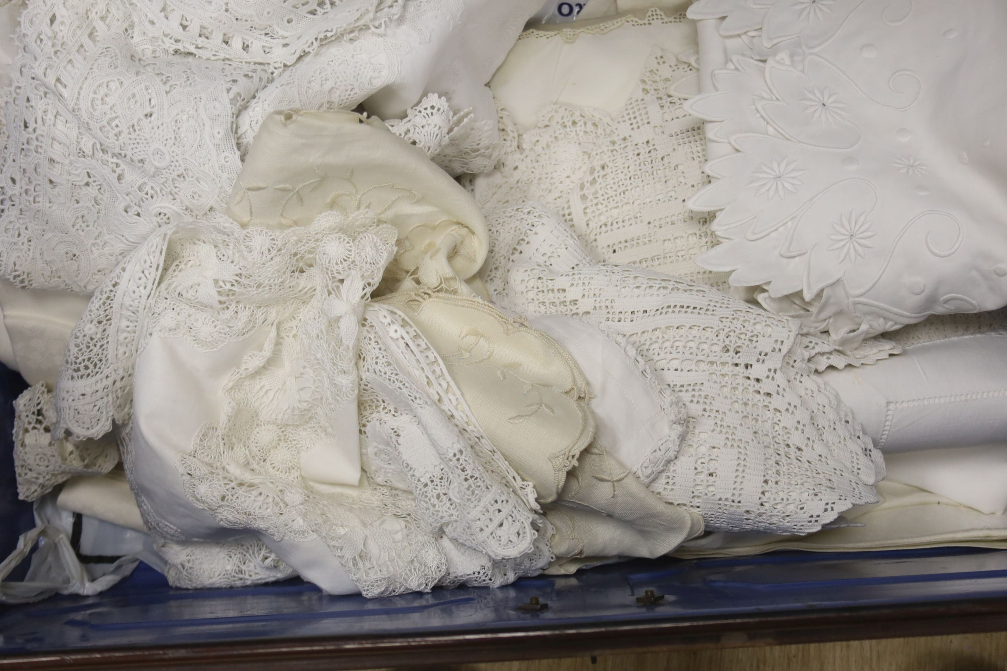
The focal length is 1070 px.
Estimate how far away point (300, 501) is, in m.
0.65
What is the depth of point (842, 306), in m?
0.71
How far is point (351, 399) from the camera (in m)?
0.64
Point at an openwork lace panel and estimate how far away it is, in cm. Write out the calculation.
Pixel: (715, 373)
Edges: (497, 213), (857, 503)
Apparent size = √((857 - 497)² + (503 - 213)²) = 462 px
Actual size ≈ 30.0 cm
Depth = focal length × actual size / apparent size = 1070 × 30.0 / 462 = 69.5 cm
